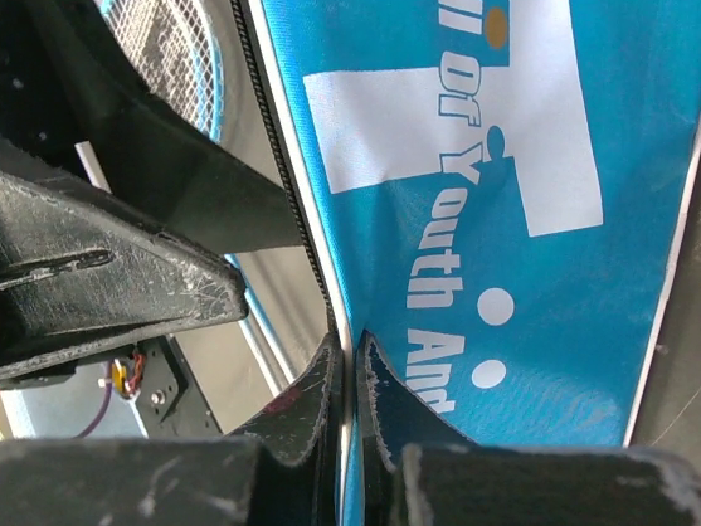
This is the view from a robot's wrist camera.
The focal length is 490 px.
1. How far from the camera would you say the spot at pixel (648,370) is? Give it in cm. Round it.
About 20 centimeters.
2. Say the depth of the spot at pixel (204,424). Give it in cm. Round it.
About 44 centimeters.
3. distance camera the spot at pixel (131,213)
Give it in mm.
About 126 millimeters.
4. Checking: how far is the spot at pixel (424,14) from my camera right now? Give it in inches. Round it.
About 5 inches.
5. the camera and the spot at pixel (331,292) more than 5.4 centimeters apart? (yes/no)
Yes.
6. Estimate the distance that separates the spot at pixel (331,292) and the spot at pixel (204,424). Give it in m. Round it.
About 0.37 meters.
